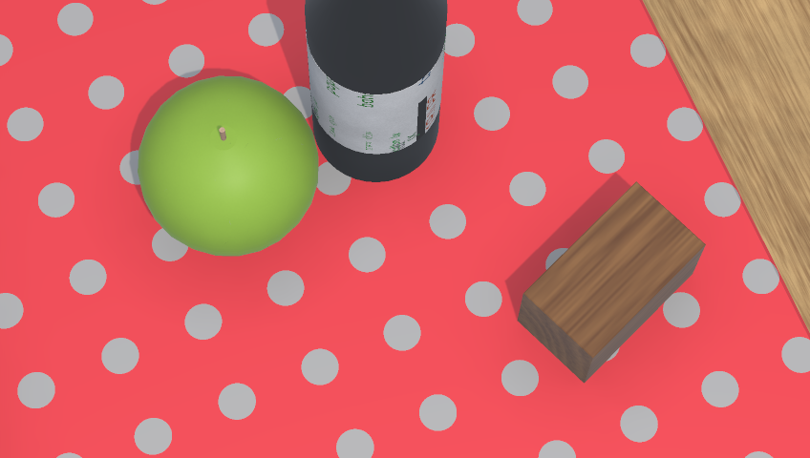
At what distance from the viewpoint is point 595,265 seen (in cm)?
104.3

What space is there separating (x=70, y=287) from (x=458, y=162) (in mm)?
191

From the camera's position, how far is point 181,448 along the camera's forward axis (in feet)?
3.49

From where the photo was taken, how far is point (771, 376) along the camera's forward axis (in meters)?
1.08

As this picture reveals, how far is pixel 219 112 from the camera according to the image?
1.03 m

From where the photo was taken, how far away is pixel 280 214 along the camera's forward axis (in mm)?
1041

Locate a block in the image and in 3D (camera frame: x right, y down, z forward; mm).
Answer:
(609, 281), at (91, 24, 1041)

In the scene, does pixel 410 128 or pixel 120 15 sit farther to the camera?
pixel 120 15

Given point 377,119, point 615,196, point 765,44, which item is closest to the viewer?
point 377,119

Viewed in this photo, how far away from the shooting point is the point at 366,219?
3.601ft

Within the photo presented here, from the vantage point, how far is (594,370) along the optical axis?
1070 millimetres

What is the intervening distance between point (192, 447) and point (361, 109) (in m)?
0.18

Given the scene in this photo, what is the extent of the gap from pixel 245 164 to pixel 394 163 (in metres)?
0.09

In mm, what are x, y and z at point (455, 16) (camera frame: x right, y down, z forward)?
(24, -103, 1130)

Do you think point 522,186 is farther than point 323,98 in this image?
Yes

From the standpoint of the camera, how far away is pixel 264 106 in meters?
1.04

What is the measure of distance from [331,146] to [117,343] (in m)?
0.13

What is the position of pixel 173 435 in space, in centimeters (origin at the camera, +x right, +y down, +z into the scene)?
(-10.5, 9.4, 106.5)
